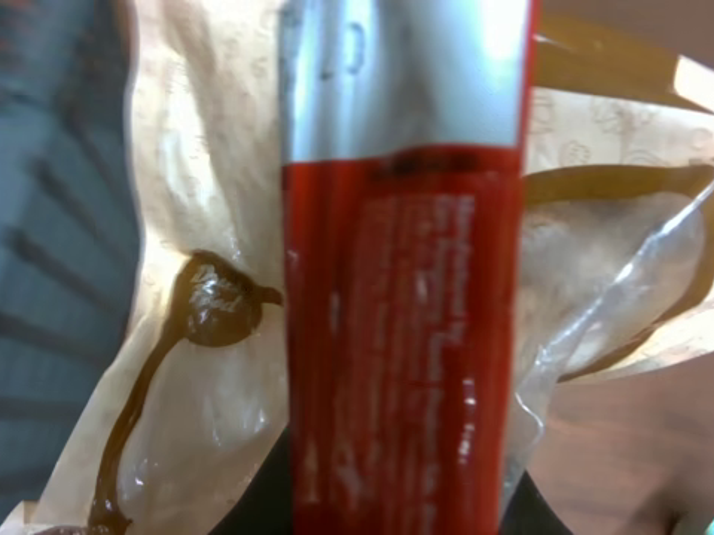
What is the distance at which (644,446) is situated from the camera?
1.486 ft

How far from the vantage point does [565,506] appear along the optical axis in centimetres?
42.8

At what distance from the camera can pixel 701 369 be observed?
0.485 meters

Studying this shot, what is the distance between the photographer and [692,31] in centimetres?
46.3

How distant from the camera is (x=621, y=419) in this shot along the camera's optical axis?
45.9 cm

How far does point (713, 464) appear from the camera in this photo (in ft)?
1.490

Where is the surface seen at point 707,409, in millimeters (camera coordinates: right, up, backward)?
(358, -145, -471)

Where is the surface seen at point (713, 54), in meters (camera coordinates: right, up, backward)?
(0.369, 0.221, -0.478)

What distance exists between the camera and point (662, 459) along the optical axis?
451 millimetres

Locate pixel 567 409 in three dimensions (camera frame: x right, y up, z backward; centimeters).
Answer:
(20.4, -13.8, -45.7)

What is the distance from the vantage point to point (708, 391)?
47.8 centimetres

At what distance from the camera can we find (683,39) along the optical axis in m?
0.470
